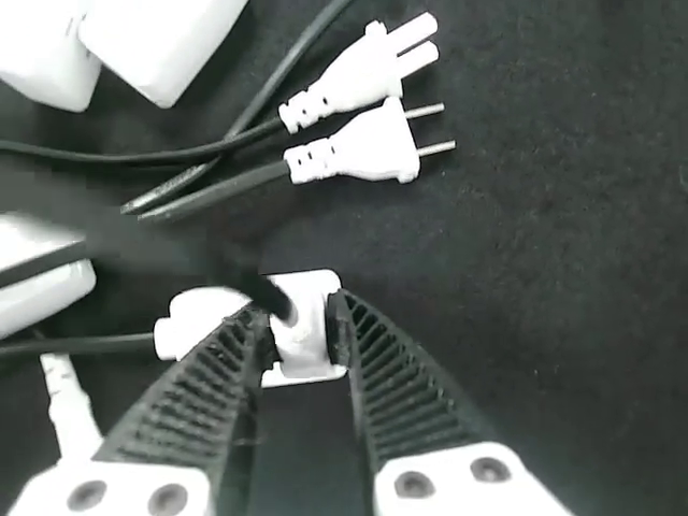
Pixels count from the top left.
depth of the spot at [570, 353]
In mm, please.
147 mm

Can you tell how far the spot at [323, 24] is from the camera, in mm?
152 mm

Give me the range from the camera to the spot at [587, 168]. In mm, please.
149 mm

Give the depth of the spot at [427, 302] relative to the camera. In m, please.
0.150 m

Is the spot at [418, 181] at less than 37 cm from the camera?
Yes

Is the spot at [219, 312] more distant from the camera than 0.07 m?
Yes

